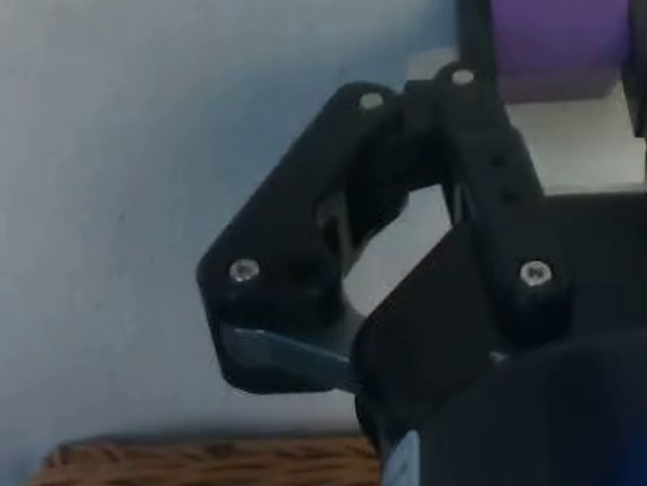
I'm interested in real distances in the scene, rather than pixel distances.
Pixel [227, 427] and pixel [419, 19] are 15.8 centimetres apart.
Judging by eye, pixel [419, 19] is 25.3 centimetres from the camera.
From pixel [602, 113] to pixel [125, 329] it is 15.0 centimetres.
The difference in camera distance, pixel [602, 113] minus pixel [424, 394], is 13.8 centimetres.
